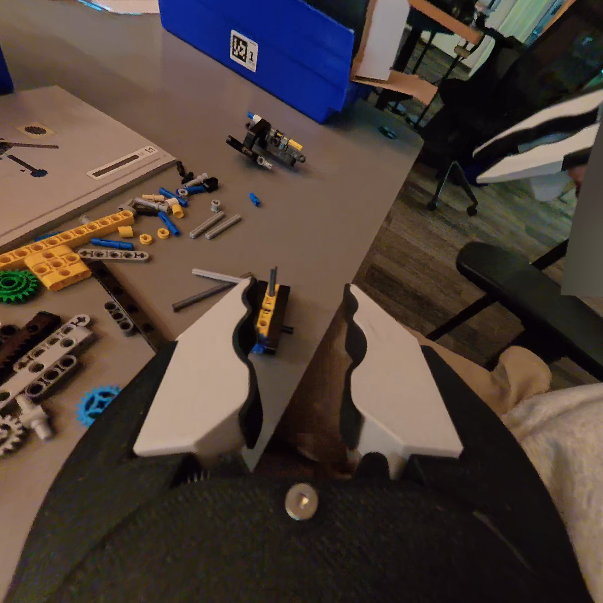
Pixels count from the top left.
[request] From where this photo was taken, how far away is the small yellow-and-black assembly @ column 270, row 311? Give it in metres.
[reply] Around 0.19 metres.
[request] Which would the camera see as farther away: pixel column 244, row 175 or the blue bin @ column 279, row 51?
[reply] The blue bin @ column 279, row 51.
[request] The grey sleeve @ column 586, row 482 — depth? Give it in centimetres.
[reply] Around 16 centimetres.
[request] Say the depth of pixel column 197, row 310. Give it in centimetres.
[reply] Around 19 centimetres.
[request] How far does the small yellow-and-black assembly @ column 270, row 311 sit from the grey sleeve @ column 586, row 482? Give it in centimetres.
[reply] Around 22 centimetres.
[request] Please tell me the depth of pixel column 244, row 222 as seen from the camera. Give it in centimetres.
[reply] Around 25 centimetres.
